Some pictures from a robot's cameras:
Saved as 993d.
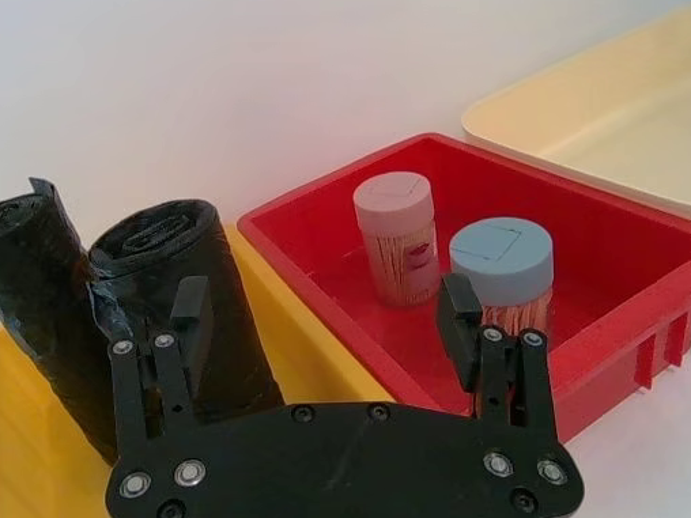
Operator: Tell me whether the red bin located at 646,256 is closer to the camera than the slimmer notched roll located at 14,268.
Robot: no
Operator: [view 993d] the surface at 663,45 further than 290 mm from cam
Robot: yes
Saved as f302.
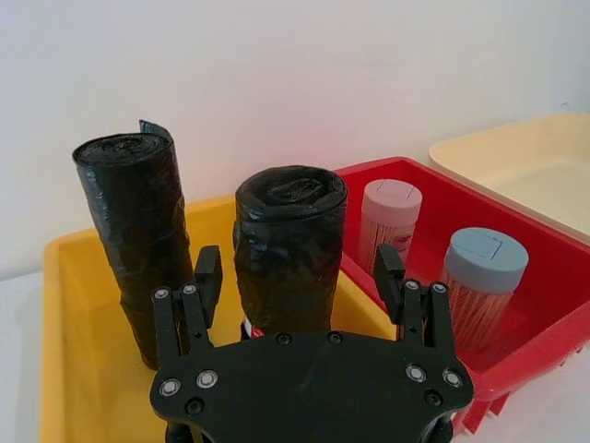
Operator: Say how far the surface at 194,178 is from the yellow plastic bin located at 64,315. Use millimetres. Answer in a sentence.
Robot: It's about 184 mm.
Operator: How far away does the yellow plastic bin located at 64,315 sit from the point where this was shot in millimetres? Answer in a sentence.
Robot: The camera is 260 mm from the yellow plastic bin located at 64,315.
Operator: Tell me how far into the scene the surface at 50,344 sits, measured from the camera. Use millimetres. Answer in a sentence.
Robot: I'd say 227 mm.
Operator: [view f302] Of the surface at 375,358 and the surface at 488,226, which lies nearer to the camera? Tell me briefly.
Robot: The surface at 375,358, it seems.
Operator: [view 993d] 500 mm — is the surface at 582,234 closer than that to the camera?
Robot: yes
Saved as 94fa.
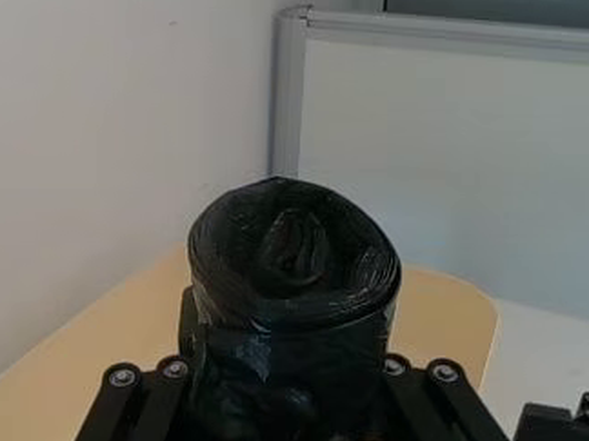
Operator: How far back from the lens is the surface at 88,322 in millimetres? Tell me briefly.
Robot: 533 mm from the camera.
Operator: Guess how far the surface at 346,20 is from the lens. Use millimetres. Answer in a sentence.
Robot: That's 785 mm.
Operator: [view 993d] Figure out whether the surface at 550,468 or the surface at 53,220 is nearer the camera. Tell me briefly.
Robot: Should be the surface at 550,468.
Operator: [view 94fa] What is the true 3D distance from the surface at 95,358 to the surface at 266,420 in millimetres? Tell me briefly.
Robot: Estimated: 416 mm.
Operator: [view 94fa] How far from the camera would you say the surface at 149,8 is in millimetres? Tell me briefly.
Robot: Roughly 596 mm.
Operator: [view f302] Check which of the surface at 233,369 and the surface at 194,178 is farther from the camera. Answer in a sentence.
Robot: The surface at 194,178 is the farther one.
